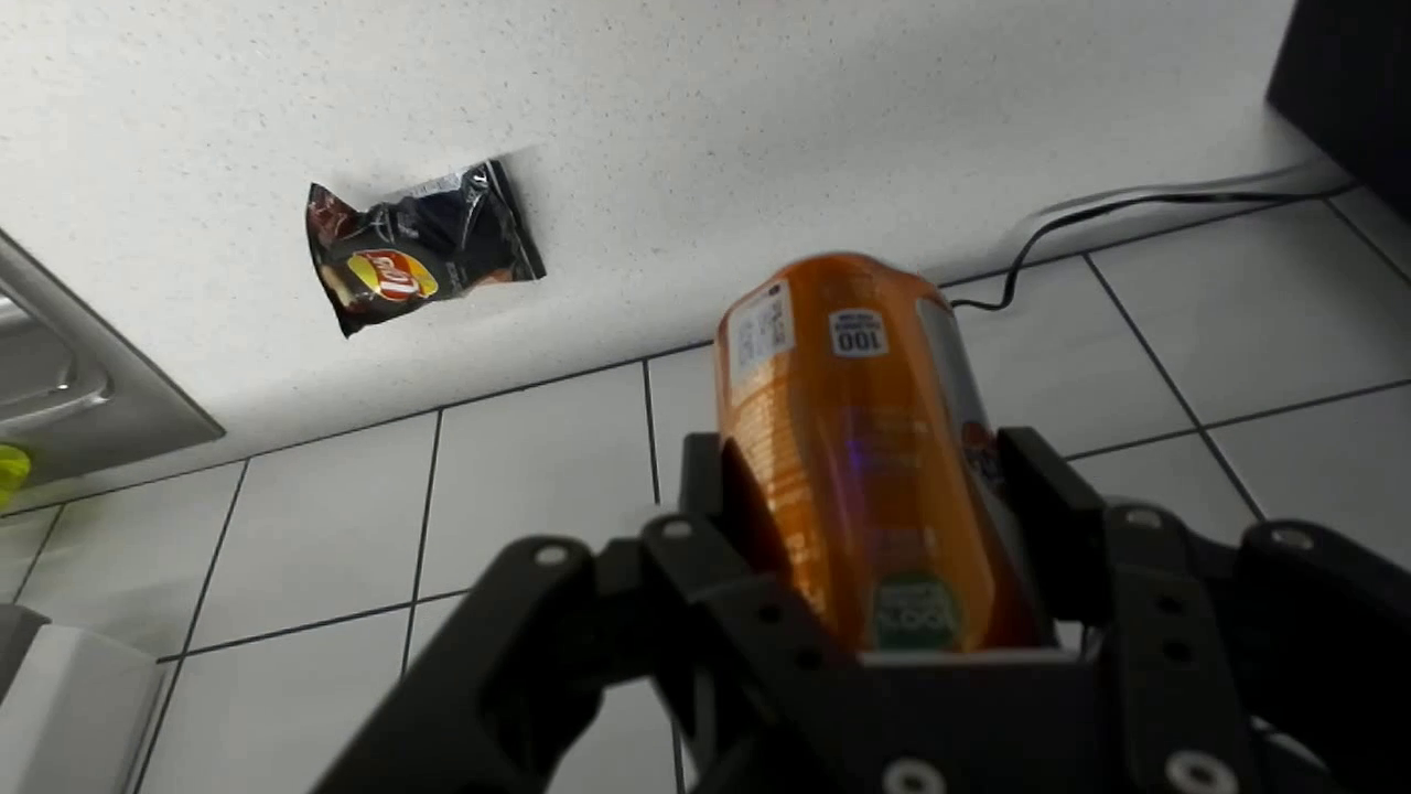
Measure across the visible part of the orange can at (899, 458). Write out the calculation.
True span ≈ 4.7 cm
Edge pixels: (740, 508), (990, 431)
Span in pixels = √((990 − 740)² + (508 − 431)²) = 262 px
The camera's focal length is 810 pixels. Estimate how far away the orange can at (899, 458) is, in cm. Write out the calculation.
Depth = focal length × true span / span in pixels = 810 × 4.7 / 262 = 14.5 cm
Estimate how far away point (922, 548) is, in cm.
12.0
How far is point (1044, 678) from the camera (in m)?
0.095
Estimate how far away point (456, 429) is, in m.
0.742
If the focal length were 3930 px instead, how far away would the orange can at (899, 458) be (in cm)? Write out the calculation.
Depth = focal length × true span / span in pixels = 3930 × 4.7 / 262 = 70.5 cm
